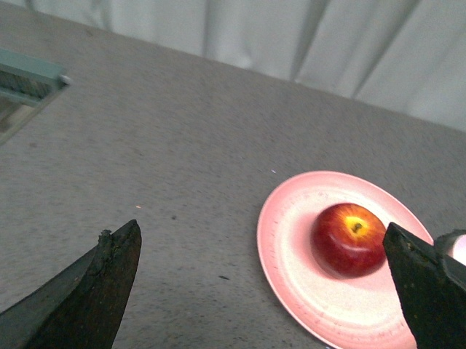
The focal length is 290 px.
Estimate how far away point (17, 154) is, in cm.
38.8
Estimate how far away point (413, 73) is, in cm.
52.4
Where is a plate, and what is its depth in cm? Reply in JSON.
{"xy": [291, 275], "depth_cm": 32.7}
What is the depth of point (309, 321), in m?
0.29
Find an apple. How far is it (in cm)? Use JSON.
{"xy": [349, 239], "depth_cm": 28.8}
